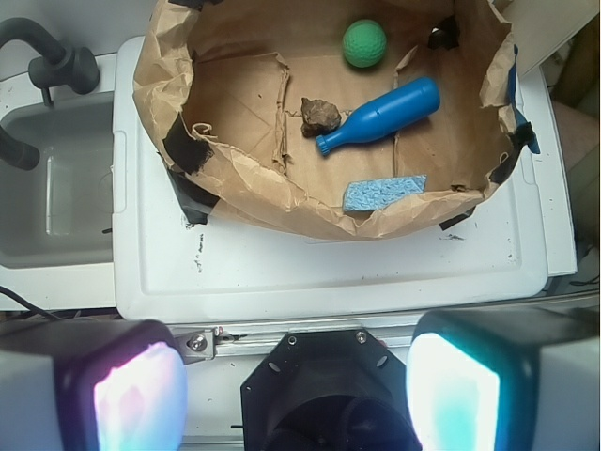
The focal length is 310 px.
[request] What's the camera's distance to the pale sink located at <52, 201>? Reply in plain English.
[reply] Close to 38.2 cm.
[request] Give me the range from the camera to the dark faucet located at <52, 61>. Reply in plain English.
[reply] The dark faucet located at <52, 61> sits about 28.5 cm away.
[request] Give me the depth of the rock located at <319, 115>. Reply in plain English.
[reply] 26.5 cm or so.
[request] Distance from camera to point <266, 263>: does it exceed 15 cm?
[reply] Yep.
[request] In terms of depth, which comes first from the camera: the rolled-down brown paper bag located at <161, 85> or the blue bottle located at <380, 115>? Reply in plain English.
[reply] the rolled-down brown paper bag
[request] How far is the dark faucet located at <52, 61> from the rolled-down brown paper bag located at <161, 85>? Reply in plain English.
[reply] That's roughly 18.5 cm.
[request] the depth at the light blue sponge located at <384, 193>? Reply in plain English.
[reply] 26.0 cm from the camera.
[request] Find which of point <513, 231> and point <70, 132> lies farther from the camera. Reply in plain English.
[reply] I'd go with point <70, 132>.
